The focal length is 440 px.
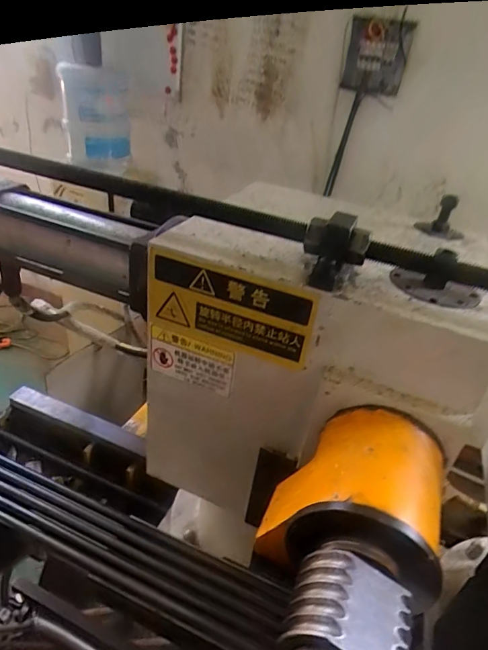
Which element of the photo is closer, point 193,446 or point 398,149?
point 193,446

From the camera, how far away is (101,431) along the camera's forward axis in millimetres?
1147

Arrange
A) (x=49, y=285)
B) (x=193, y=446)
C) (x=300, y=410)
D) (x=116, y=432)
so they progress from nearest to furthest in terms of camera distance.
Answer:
(x=300, y=410) → (x=193, y=446) → (x=116, y=432) → (x=49, y=285)

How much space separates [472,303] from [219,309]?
266mm

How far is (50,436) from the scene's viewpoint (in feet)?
3.735

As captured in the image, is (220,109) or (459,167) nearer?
(459,167)

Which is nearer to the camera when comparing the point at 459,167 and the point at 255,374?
the point at 255,374

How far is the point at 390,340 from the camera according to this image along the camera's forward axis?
1.399 feet

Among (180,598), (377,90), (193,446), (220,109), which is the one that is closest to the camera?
(180,598)

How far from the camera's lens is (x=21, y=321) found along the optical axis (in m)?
2.169

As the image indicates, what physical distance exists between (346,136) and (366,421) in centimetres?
121.8

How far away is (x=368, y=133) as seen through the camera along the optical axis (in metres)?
1.391

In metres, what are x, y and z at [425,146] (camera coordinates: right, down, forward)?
(0.559, -0.553, 1.346)

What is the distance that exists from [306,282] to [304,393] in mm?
129

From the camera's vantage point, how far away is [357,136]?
140.2 centimetres

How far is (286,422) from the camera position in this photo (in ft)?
1.723

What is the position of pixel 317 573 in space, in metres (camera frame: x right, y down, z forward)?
(0.055, 0.187, 0.328)

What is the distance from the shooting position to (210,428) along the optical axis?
582 millimetres

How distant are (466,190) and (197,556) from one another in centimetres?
142.2

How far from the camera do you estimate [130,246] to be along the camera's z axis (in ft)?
1.817

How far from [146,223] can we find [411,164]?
1.084 meters

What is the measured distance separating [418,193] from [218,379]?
1165mm

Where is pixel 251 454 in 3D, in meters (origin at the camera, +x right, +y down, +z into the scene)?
(0.009, 0.169, 0.571)
